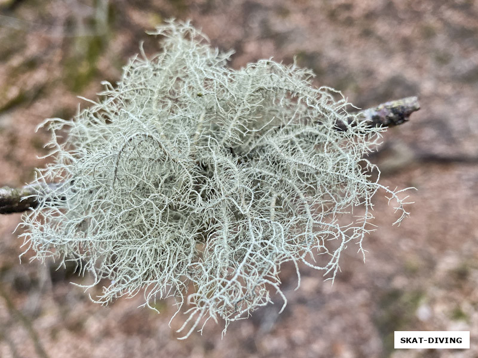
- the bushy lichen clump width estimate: 9.0 cm.
